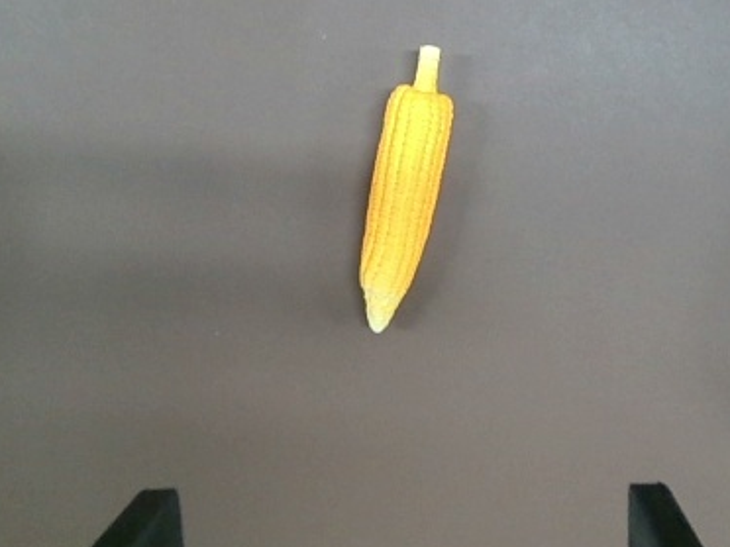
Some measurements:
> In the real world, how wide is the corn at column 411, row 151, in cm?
5 cm
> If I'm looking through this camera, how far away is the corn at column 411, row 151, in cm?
52 cm
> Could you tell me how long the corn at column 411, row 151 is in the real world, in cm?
21 cm
